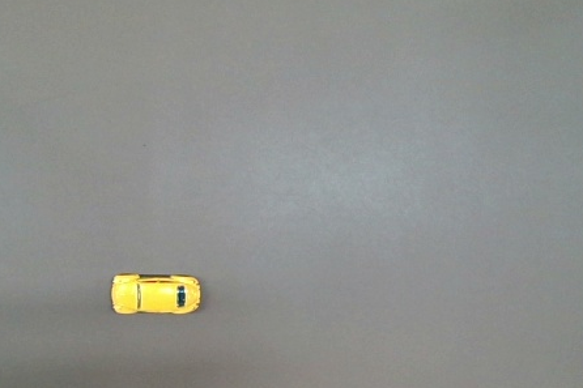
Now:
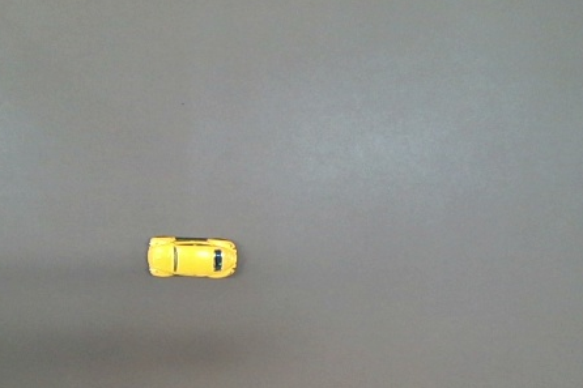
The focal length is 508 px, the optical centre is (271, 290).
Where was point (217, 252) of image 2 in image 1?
[180, 289]
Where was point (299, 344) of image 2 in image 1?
[264, 376]
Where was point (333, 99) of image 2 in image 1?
[290, 140]
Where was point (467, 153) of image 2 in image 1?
[417, 189]
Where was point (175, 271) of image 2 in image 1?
[139, 307]
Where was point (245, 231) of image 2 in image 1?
[208, 267]
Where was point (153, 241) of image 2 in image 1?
[117, 278]
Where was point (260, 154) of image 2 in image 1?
[221, 193]
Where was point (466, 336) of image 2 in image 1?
[425, 363]
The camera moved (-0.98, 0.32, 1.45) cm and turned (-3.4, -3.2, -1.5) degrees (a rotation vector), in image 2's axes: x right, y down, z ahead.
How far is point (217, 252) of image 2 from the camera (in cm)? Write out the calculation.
Match in image 1: (180, 289)
Lens distortion: small
Corrected for the turn = (180, 289) rotated by (3.4, 3.2, 1.5) degrees = (209, 257)
Shift in x = 209 - 217 = -8 px, too small to triangulate
Depth: about 57.9 cm
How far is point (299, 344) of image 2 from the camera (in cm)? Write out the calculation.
Match in image 1: (264, 376)
Lens distortion: small
Corrected for the turn = (264, 376) rotated by (3.4, 3.2, 1.5) degrees = (290, 345)
Shift in x = 290 - 299 = -9 px, too small to triangulate
Depth: about 63.6 cm
